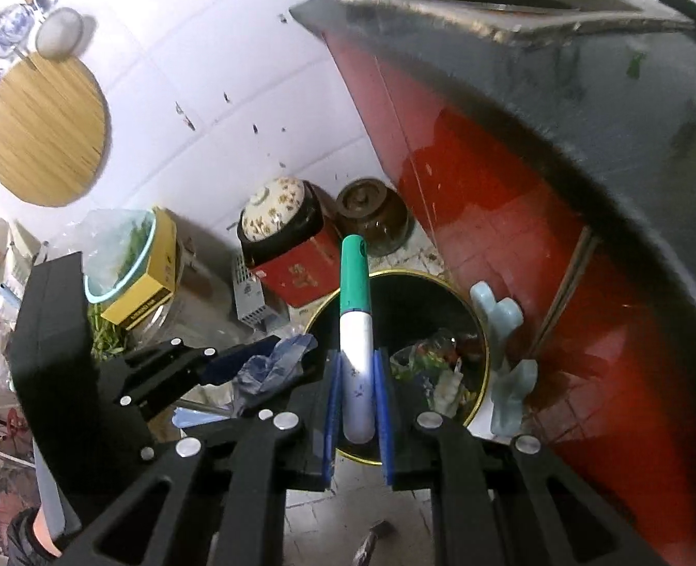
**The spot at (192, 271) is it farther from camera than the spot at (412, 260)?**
No.

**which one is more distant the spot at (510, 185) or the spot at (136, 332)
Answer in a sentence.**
I'd go with the spot at (136, 332).

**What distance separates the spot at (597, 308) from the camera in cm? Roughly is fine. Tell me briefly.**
Somewhere near 18 centimeters.

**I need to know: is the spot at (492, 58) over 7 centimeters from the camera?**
Yes.

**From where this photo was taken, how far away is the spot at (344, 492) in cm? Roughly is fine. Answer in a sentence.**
That's 73 centimeters.

